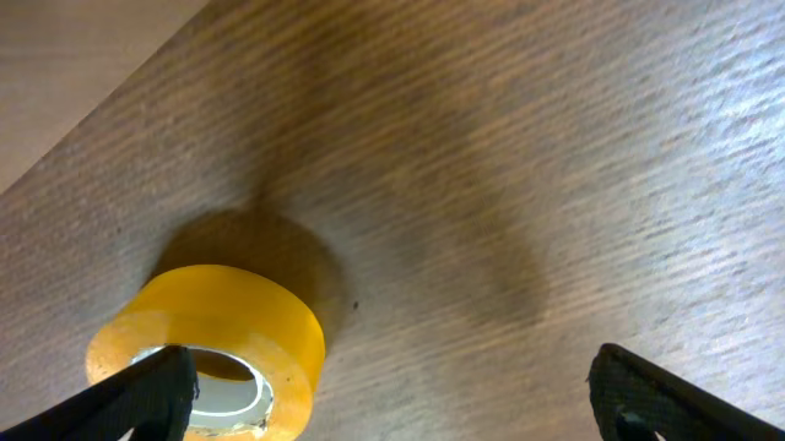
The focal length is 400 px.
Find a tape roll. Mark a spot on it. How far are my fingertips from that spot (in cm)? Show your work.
Where the fingertips would meet: pixel (389, 362), depth ~ 9.5 cm
Tape roll: pixel (211, 308), depth ~ 9.3 cm
Ahead = object depth - fingertip depth = 9.3 - 9.5 = -0.2 cm
Right of the fingertips ~ -4.2 cm
Down from the fingertips ~ -1.3 cm
Total distance = sqrt(ahead**2 + right**2 + down**2) = sqrt((-0.2)**2 + (-4.2)**2 + (-1.3)**2) = 4.4 cm
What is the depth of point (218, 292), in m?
0.097
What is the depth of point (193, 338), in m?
0.093
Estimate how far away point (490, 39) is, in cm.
7.9
